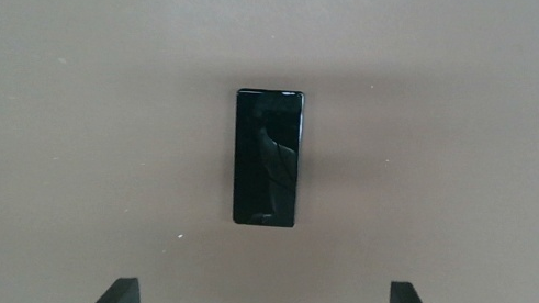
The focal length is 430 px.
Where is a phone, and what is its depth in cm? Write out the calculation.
Location: (269, 157)
Endpoints: (261, 225), (270, 90)
Span in the image = √((270 - 261)² + (225 - 90)²) = 135 px
Real span ≈ 15.5 cm
Depth = focal length × real span / span in the image = 430 × 15.5 / 135 = 49.4 cm
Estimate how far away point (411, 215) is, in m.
0.503
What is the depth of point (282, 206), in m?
0.483
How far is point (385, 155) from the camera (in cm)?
48.2
